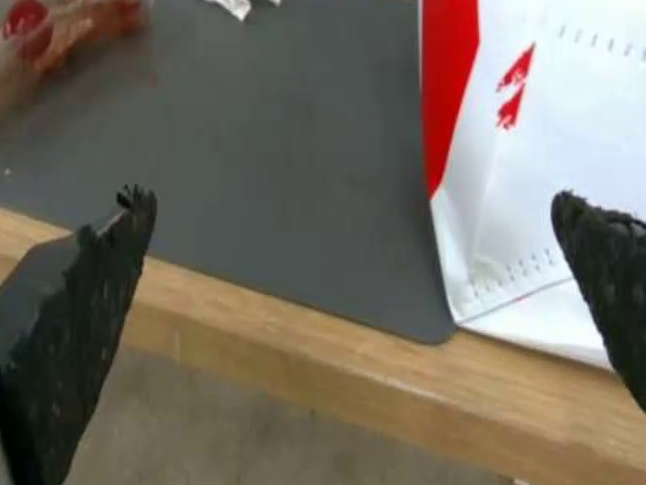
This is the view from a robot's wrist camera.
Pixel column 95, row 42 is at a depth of 13.1 inches.
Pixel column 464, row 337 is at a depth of 8.4 inches.
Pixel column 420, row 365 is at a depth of 8.0 inches.
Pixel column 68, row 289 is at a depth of 3.4 inches.
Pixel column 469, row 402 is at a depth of 7.7 inches.
